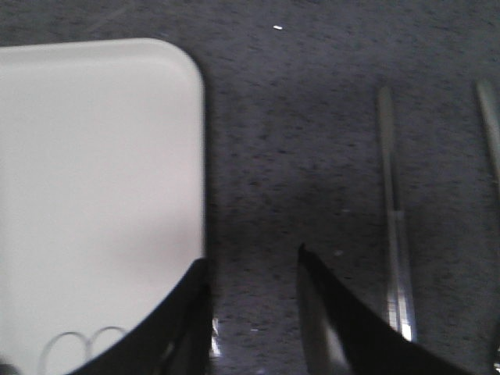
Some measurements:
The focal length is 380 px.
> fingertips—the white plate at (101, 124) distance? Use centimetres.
15.2
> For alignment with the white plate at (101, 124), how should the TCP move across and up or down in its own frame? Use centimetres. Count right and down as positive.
[-8.8, -2.2]
